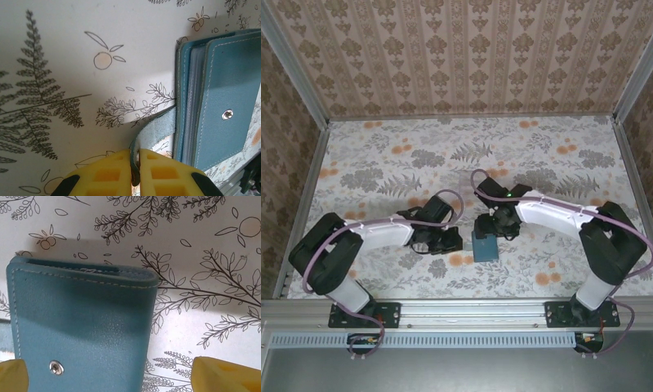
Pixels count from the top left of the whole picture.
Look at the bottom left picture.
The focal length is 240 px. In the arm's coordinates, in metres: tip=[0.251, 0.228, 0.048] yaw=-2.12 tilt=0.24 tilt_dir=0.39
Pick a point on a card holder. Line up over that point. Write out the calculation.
Card holder: at (87, 334)
Spot straight below the gripper: (115, 347)
Offset right in the image ≈ -0.014 m
Offset up in the image ≈ 0.006 m
Image right, in the arm's axes = (cos(yaw), sin(yaw)) = (cos(-2.12), sin(-2.12)) = (-0.522, -0.853)
Image up, in the arm's axes = (-sin(yaw), cos(yaw)) = (0.853, -0.522)
Move = offset right × image right + offset up × image up = -0.014 × (-0.522, -0.853) + 0.006 × (0.853, -0.522) = (0.012, 0.009) m
Goal = tip + move = (0.251, 0.228) + (0.012, 0.009) = (0.263, 0.237) m
Length of the move = √(0.012² + 0.009²) = 0.015 m
Already lined up (within 0.02 m)? 0.015 < 0.02, so yes
